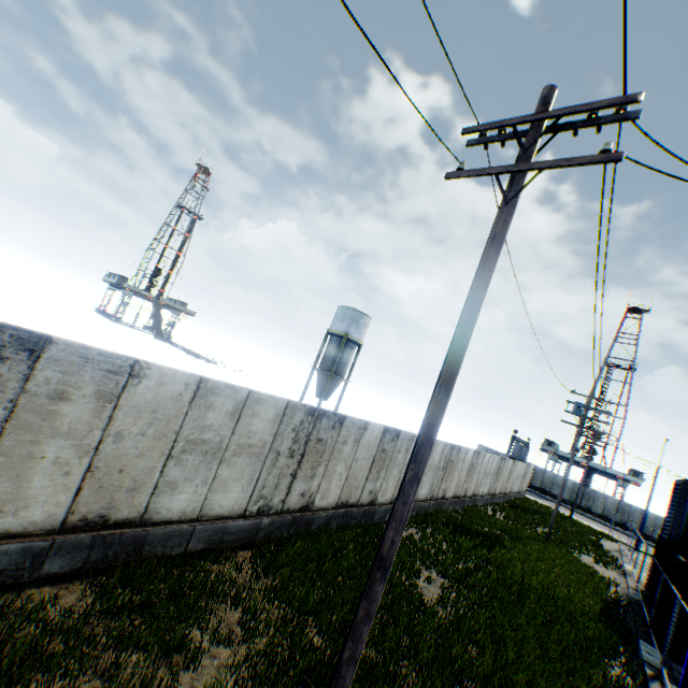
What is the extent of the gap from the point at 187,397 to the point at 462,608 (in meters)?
8.72

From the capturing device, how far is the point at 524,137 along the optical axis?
5426 millimetres

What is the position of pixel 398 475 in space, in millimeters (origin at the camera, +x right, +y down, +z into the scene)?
(2177, 5282, 13797)

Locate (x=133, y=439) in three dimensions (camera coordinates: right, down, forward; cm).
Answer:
(-366, 166, 599)

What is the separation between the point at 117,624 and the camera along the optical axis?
529 cm

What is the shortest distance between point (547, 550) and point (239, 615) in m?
17.9

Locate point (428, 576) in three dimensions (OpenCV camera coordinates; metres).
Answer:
(2.52, 6.96, 10.28)

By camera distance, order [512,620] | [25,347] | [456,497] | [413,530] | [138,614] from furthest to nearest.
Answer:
[456,497] > [413,530] > [512,620] > [138,614] > [25,347]

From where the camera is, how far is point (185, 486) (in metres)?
6.92

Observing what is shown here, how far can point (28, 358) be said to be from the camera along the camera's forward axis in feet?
15.5

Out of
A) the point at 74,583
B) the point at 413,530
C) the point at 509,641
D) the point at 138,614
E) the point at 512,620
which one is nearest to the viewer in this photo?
the point at 138,614

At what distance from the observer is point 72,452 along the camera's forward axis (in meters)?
5.35

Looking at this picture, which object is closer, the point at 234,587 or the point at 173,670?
the point at 173,670

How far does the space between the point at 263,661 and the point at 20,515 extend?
4387mm

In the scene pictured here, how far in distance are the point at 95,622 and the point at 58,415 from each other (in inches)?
125

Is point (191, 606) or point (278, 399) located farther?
point (278, 399)

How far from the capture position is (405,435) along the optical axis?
13539 mm

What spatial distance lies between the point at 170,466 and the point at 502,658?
799 centimetres

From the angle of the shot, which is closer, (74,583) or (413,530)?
(74,583)

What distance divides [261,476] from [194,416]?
8.61 ft

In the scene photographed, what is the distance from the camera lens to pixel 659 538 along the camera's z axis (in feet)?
56.2

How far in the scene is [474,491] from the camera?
22406 millimetres

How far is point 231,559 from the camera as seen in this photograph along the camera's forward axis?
759 cm
